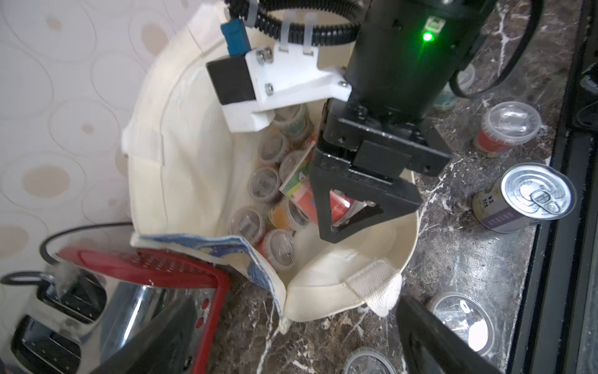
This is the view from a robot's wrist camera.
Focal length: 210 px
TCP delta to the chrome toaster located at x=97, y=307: 25.8 centimeters left, then 16.4 centimeters down, then 11.2 centimeters forward
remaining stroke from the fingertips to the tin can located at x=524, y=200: 17.5 centimeters
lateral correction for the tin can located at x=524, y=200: right
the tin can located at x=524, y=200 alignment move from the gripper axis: 30.0 centimeters right, then 5.2 centimeters down
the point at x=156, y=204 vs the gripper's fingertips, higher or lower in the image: higher
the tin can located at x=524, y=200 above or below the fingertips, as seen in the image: above
